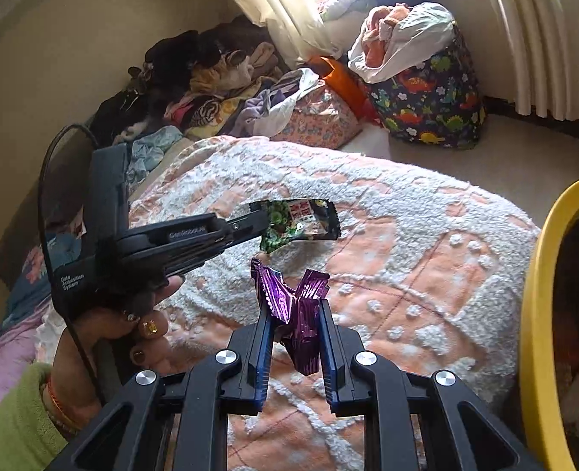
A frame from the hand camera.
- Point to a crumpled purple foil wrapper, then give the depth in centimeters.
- (292, 299), 11.0 centimetres
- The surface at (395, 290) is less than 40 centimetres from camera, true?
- yes
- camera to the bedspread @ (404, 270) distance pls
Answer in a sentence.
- The distance from the camera to the bedspread @ (404, 270) is 18.4 centimetres.
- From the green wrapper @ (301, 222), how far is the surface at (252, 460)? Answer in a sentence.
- The real-world distance between the green wrapper @ (301, 222) and the surface at (252, 460) is approximately 20.0 centimetres.
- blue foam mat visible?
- no
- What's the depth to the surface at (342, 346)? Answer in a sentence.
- In camera coordinates, the surface at (342, 346) has a depth of 8.4 centimetres.
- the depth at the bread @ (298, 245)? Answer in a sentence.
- The camera can't see the bread from here.
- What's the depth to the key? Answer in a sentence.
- I'd need a view that shows the key, and this one doesn't.
